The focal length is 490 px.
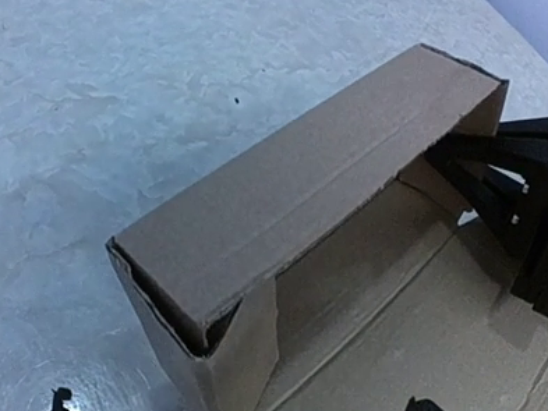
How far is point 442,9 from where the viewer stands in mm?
648

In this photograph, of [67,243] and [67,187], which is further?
[67,187]

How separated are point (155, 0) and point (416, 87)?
1.208 ft

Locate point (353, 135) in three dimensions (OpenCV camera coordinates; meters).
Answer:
(0.029, -0.025, 0.177)

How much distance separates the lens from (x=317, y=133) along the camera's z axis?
17.9cm

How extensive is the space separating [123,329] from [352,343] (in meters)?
0.14

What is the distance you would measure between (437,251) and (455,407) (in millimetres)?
85

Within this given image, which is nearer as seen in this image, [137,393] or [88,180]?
[137,393]

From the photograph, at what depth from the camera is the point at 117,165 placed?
34.6cm

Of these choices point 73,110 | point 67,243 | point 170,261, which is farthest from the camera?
point 73,110

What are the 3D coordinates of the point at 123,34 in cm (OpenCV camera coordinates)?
(-14.0, -16.1, 42.9)

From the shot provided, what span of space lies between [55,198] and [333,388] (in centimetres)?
22.3

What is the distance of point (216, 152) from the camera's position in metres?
0.38

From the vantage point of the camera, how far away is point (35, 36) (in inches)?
15.68

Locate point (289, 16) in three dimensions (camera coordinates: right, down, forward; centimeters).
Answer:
(1.9, -20.9, 51.7)

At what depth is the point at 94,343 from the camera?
27.1 cm

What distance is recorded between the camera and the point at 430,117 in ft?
0.60

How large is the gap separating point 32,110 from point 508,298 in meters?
0.36

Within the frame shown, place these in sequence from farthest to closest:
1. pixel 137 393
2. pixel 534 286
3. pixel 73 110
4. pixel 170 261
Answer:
pixel 73 110, pixel 137 393, pixel 534 286, pixel 170 261

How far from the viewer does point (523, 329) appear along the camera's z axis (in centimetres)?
23.1

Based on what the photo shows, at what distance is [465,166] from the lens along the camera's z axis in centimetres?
24.9

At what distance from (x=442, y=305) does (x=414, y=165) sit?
79 mm

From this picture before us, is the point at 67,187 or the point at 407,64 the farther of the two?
the point at 67,187
